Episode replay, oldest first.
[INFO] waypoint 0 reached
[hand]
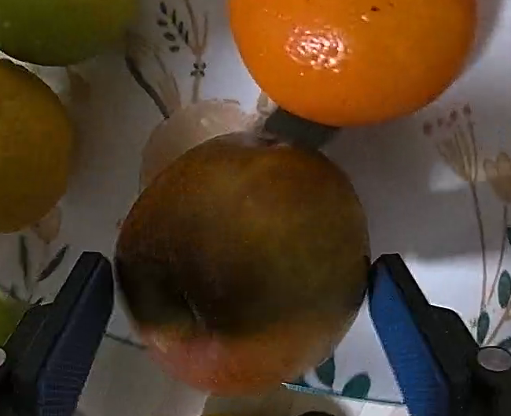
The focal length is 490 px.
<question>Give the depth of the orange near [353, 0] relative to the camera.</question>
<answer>3.5 inches</answer>
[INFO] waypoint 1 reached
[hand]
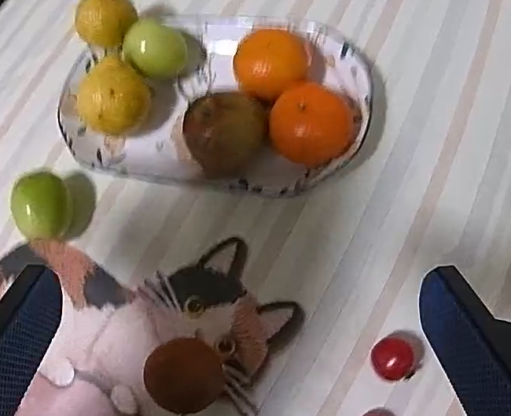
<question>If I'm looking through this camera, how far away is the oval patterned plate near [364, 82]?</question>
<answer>14.3 inches</answer>
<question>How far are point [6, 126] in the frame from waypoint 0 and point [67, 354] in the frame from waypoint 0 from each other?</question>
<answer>3.5 inches</answer>
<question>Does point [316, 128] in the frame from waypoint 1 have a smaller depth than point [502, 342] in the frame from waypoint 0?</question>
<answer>no</answer>
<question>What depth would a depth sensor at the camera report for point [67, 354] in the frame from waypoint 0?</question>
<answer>3.3 inches</answer>
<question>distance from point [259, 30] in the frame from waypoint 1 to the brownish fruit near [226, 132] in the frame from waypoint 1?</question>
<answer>3.7 inches</answer>
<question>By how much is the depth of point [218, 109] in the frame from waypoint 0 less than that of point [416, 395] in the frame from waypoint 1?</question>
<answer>6.1 inches</answer>
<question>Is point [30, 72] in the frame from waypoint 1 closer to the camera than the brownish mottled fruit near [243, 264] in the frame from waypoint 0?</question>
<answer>no</answer>
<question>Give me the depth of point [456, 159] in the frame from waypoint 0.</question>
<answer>5.1 inches</answer>
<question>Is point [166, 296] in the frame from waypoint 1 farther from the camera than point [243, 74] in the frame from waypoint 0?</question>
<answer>yes</answer>
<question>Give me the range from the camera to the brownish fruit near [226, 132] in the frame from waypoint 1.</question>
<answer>13.1 inches</answer>
